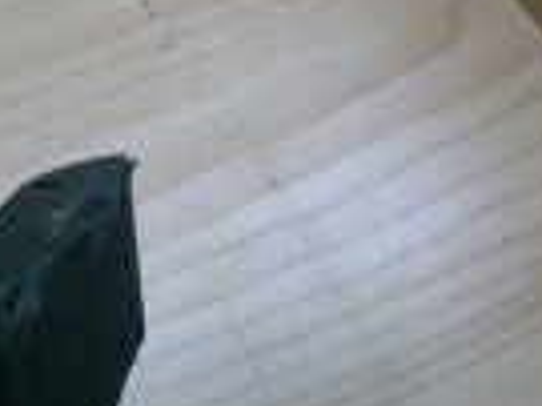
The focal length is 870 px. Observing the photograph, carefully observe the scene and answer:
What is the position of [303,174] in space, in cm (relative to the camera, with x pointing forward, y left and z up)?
(18.8, -0.7, 0.6)

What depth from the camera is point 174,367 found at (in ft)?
0.547

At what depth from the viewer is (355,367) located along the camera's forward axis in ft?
0.539

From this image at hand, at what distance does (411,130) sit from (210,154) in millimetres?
44

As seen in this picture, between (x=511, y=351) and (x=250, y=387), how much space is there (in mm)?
50

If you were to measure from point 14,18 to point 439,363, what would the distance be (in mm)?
130

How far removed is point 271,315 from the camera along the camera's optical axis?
0.171m

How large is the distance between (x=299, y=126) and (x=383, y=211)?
2.8cm

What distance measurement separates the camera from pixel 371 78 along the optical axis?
0.659ft

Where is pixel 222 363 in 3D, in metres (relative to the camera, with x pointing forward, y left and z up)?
(0.166, 0.009, -0.031)

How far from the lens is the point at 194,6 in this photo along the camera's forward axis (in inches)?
8.47

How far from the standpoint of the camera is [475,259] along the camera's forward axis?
0.175m

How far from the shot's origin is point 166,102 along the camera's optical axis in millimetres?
200

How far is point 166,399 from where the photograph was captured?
164mm

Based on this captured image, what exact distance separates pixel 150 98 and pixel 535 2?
0.093 m

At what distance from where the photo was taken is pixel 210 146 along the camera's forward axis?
193 mm

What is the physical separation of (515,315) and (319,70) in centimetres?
7.3

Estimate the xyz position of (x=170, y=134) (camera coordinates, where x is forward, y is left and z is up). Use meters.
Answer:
(0.195, 0.021, 0.015)
